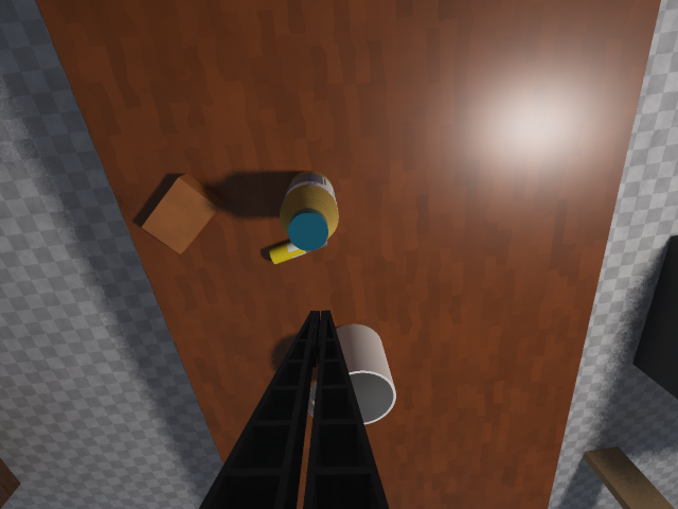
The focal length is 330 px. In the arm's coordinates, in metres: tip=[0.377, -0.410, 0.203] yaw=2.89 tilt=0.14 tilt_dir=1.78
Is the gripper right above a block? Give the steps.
Block: at (182, 213)
Where the gripper would land: (319, 238)
Gap right in the image ≈ -0.140 m
Gap up in the image ≈ -0.004 m
Image right, in the arm's axes = (cos(yaw), sin(yaw)) = (cos(2.89), sin(2.89)) = (-0.969, 0.249)
Image up, in the arm's axes = (-sin(yaw), cos(yaw)) = (-0.249, -0.969)
Move = gap right × image right + gap up × image up = -0.140 × (-0.969, 0.249) + (-0.004) × (-0.249, -0.969) = (0.137, -0.031) m
Target = tip + move = (0.377, -0.410) + (0.137, -0.031) = (0.514, -0.441) m
Distance to move = √(0.137² + (-0.031)²) = 0.140 m
Lined up (within 0.02 m)? 0.140 ≥ 0.02, so no
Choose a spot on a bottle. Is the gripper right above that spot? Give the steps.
Bottle: at (309, 205)
Where the gripper would land: (319, 238)
Gap right in the image ≈ -0.006 m
Gap up in the image ≈ 0.021 m
Image right, in the arm's axes = (cos(yaw), sin(yaw)) = (cos(2.89), sin(2.89)) = (-0.969, 0.249)
Image up, in the arm's axes = (-sin(yaw), cos(yaw)) = (-0.249, -0.969)
Move = gap right × image right + gap up × image up = -0.006 × (-0.969, 0.249) + 0.021 × (-0.249, -0.969) = (0.001, -0.022) m
Target = tip + move = (0.377, -0.410) + (0.001, -0.022) = (0.378, -0.432) m
Distance to move = √(0.001² + (-0.022)²) = 0.022 m
Lined up (within 0.02 m)? 0.022 ≥ 0.02, so no
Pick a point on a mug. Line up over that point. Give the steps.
Mug: at (364, 360)
Where the gripper would land: (319, 238)
Gap right in the image ≈ 0.044 m
Gap up in the image ≈ -0.171 m
Image right, in the arm's axes = (cos(yaw), sin(yaw)) = (cos(2.89), sin(2.89)) = (-0.969, 0.249)
Image up, in the arm's axes = (-sin(yaw), cos(yaw)) = (-0.249, -0.969)
Move = gap right × image right + gap up × image up = 0.044 × (-0.969, 0.249) + (-0.171) × (-0.249, -0.969) = (0.000, 0.177) m
Target = tip + move = (0.377, -0.410) + (0.000, 0.177) = (0.377, -0.233) m
Distance to move = √(0.000² + 0.177²) = 0.177 m
Lined up before moving (within 0.02 m)? 0.177 ≥ 0.02, so no
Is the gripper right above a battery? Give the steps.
Battery: at (287, 252)
Where the gripper would land: (319, 238)
Gap right in the image ≈ -0.037 m
Gap up in the image ≈ -0.056 m
Image right, in the arm's axes = (cos(yaw), sin(yaw)) = (cos(2.89), sin(2.89)) = (-0.969, 0.249)
Image up, in the arm's axes = (-sin(yaw), cos(yaw)) = (-0.249, -0.969)
Move = gap right × image right + gap up × image up = -0.037 × (-0.969, 0.249) + (-0.056) × (-0.249, -0.969) = (0.050, 0.045) m
Target = tip + move = (0.377, -0.410) + (0.050, 0.045) = (0.427, -0.365) m
Distance to move = √(0.050² + 0.045²) = 0.067 m
Lined up (within 0.02 m)? 0.067 ≥ 0.02, so no
